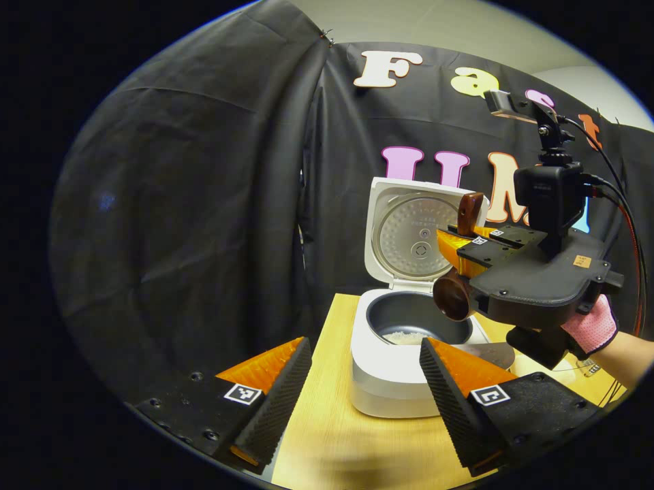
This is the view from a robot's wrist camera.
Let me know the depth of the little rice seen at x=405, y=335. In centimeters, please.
43.7
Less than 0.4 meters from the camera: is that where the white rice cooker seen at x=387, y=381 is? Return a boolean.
true
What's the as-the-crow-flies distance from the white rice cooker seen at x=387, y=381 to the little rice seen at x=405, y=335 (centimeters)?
27.5
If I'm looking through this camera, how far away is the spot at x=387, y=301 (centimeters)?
42.5
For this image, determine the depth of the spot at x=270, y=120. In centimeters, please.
51.7
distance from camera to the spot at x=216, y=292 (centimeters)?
46.6
